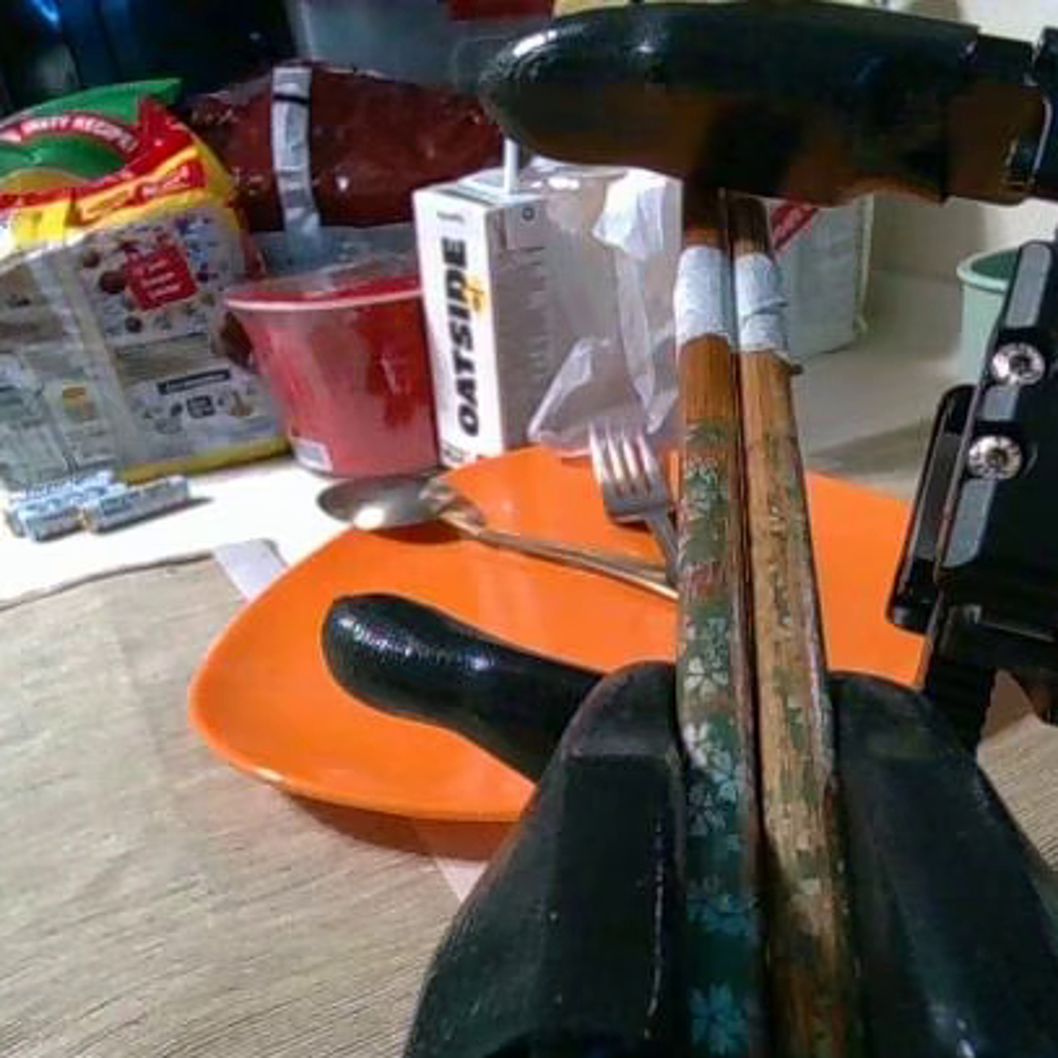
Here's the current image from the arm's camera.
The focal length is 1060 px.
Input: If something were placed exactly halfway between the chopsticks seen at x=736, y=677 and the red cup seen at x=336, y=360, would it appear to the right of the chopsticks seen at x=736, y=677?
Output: no
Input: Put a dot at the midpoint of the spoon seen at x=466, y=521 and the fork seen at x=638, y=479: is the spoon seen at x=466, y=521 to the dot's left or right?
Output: left
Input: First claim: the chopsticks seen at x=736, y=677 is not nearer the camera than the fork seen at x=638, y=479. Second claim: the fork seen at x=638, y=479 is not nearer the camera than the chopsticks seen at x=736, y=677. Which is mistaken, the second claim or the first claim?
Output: the first claim
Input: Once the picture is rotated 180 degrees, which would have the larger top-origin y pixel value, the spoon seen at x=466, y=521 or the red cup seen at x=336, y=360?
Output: the red cup
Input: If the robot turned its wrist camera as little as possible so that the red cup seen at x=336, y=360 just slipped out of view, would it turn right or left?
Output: right
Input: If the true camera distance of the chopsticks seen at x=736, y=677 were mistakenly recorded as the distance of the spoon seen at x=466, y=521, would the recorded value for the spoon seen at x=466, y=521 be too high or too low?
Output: too low
